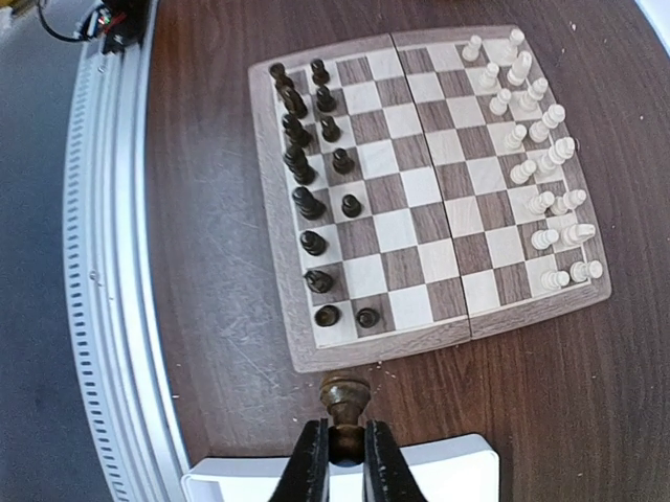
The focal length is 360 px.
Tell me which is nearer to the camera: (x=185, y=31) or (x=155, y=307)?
(x=155, y=307)

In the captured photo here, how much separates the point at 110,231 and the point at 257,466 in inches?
10.95

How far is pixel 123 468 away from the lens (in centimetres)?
28.9

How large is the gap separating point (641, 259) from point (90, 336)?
23.13 inches

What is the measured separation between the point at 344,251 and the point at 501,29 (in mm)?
283

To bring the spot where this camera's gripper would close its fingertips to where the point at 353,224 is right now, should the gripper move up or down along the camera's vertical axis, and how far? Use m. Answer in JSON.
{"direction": "up", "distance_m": 0.074}

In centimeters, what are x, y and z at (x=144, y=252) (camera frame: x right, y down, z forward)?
(-19.7, 0.4, 32.1)

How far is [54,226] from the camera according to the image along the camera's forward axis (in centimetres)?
33.4

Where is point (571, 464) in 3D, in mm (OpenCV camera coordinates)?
(229, 215, 256)

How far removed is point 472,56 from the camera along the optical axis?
0.29 m

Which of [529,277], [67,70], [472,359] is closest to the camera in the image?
[529,277]

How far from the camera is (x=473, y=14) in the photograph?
326 mm

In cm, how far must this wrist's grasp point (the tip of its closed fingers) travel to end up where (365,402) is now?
1.3

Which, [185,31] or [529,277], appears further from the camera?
[185,31]

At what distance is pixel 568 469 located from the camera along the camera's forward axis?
0.837ft

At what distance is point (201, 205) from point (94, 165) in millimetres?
164

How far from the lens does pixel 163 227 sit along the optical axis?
32.2cm

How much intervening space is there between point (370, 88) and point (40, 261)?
42.9 cm

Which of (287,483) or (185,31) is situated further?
(185,31)

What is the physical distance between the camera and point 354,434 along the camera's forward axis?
86mm

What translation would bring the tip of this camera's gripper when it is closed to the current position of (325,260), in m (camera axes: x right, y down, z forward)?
(-0.014, -0.045, 0.187)

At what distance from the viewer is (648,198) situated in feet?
0.92

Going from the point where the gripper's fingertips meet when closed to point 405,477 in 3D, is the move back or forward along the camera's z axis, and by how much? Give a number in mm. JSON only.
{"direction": "back", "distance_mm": 28}

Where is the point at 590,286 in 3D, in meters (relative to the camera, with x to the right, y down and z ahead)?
(0.218, 0.033, 0.255)

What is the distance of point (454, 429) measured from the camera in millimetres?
274

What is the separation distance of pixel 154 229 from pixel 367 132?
226mm

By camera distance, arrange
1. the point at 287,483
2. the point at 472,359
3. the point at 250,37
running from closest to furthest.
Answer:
1. the point at 287,483
2. the point at 472,359
3. the point at 250,37
